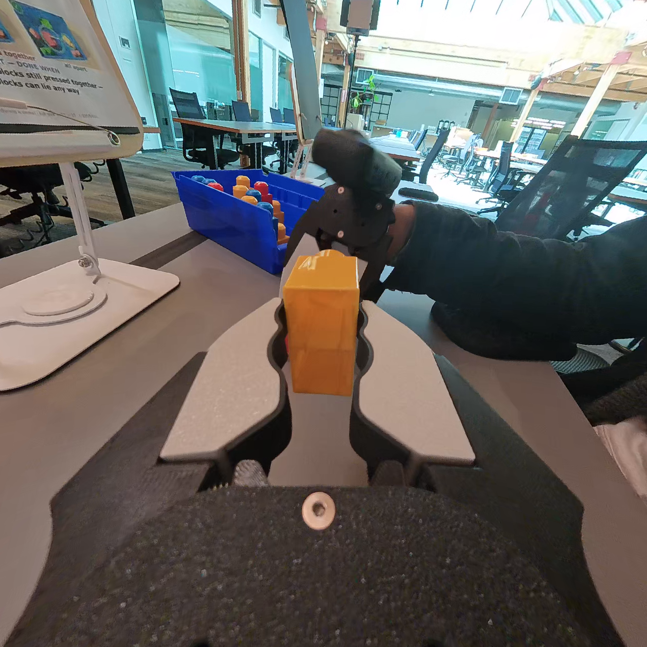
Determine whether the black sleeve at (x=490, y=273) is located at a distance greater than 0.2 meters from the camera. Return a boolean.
True
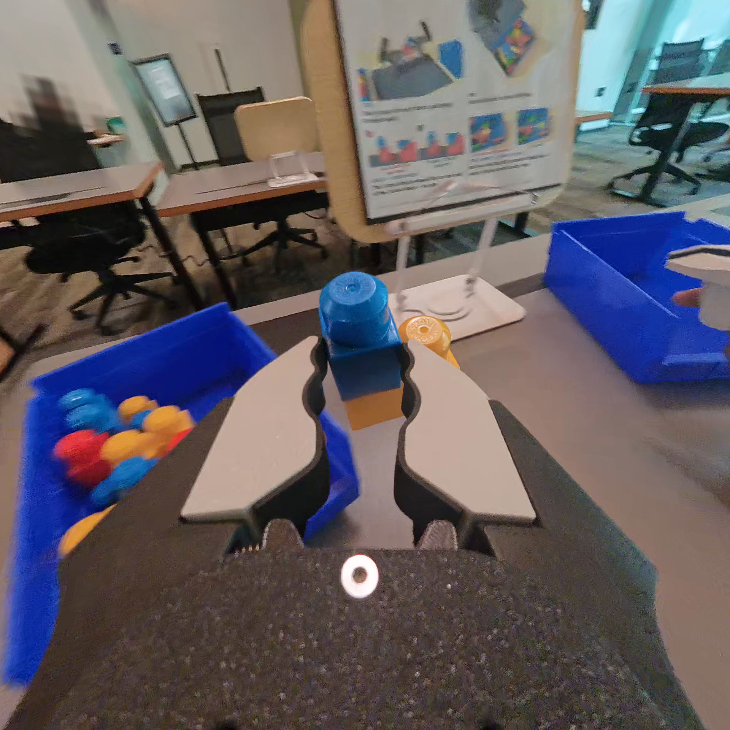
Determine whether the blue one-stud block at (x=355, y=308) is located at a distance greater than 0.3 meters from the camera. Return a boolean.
False
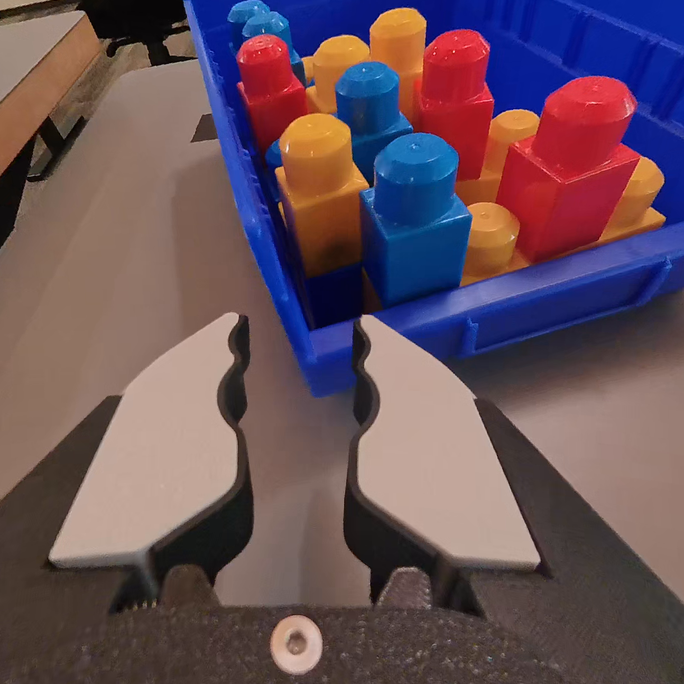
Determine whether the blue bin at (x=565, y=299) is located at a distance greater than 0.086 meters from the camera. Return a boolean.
True
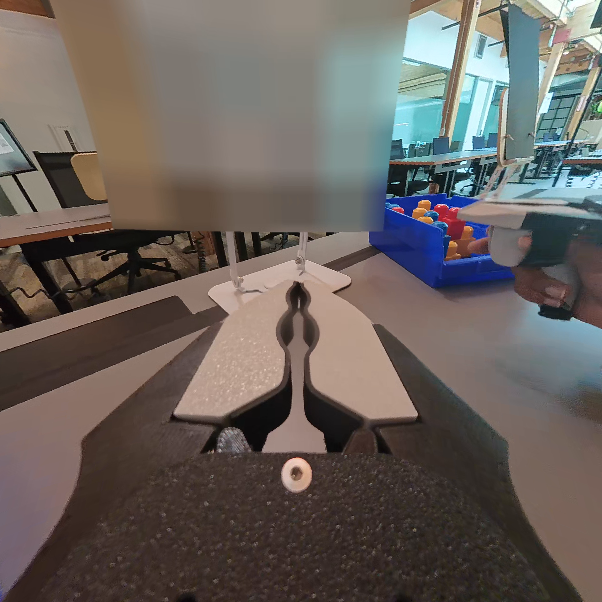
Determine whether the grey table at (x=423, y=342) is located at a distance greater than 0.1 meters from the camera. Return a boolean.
True
